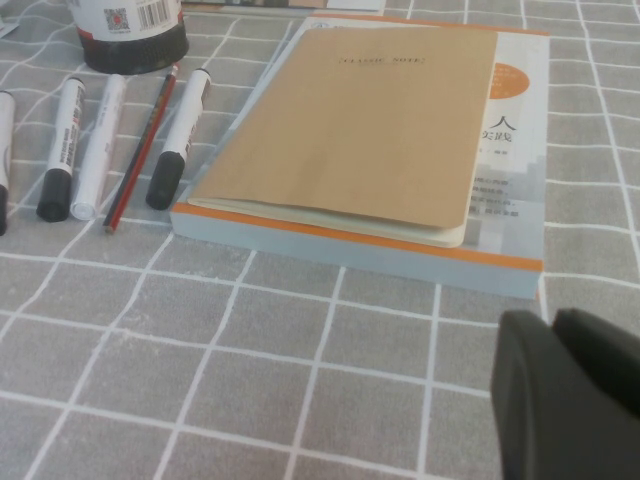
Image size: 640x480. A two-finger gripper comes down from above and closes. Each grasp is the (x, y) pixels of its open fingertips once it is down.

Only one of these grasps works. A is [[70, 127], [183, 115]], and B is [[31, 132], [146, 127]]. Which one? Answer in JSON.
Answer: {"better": "B", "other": "finger_hits_object"}

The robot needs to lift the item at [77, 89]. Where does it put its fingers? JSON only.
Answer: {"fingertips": [[38, 146], [134, 138]]}

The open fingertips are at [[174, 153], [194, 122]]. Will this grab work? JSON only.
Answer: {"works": false, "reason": "too_narrow"}

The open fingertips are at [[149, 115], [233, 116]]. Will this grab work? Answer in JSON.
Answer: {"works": true}

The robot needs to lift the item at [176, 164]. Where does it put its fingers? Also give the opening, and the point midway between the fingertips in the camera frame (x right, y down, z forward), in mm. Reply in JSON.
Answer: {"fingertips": [[157, 137], [213, 138]], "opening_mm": 36, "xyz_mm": [-81, -69, 386]}

